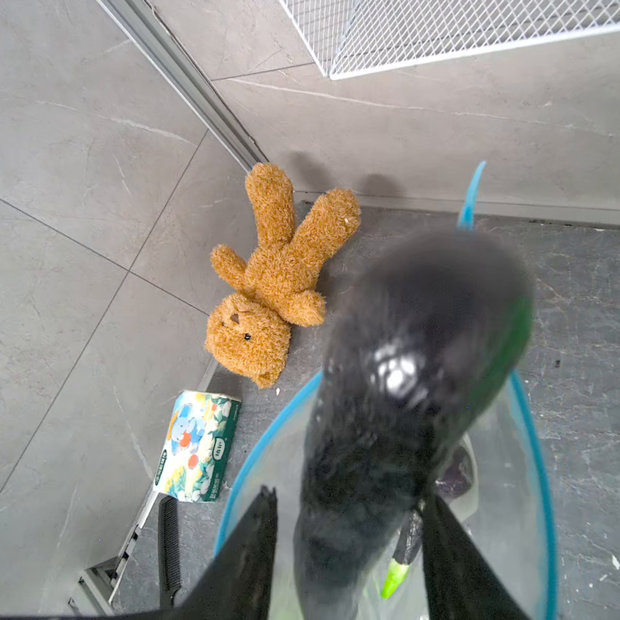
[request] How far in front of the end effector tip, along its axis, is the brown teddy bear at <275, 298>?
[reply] 0.413 meters
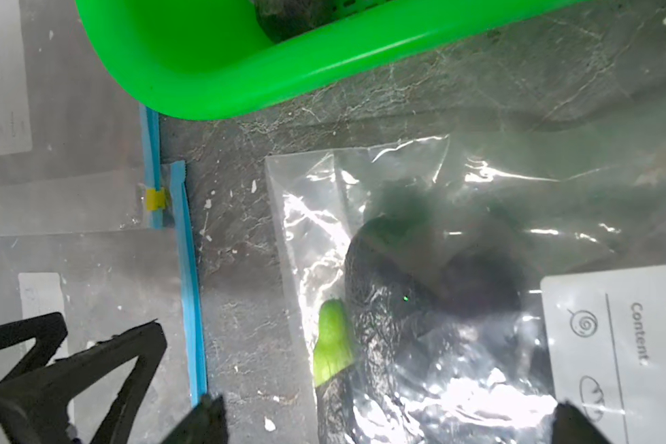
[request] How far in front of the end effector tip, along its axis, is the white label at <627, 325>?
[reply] 0.062 meters
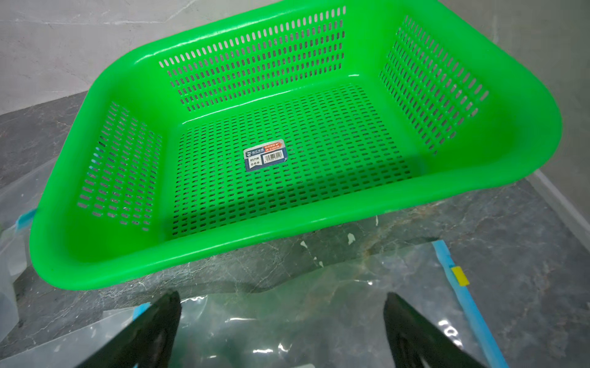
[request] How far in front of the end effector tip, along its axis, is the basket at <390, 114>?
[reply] 0.204 meters
